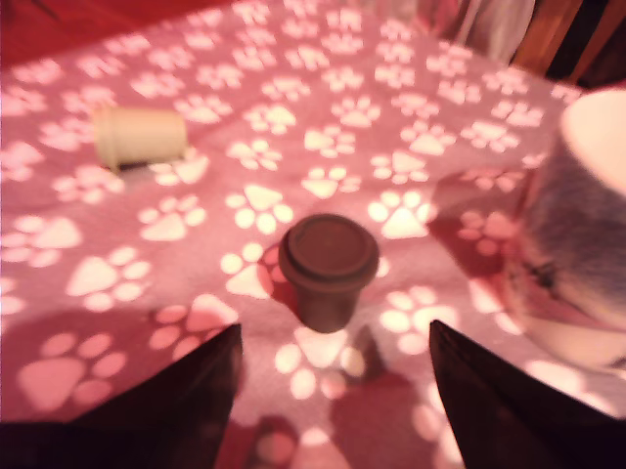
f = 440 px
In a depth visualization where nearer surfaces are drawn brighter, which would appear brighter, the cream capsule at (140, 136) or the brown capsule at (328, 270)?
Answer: The brown capsule.
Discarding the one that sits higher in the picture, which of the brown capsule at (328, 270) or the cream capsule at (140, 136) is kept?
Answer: The brown capsule.
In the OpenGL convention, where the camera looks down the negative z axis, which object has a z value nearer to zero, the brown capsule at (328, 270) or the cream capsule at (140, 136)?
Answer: The brown capsule.
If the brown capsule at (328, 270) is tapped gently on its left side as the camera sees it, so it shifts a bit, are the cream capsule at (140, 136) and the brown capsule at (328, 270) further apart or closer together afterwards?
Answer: Further apart.
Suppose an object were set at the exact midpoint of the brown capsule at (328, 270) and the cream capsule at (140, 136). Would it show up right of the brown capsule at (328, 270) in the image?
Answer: No.
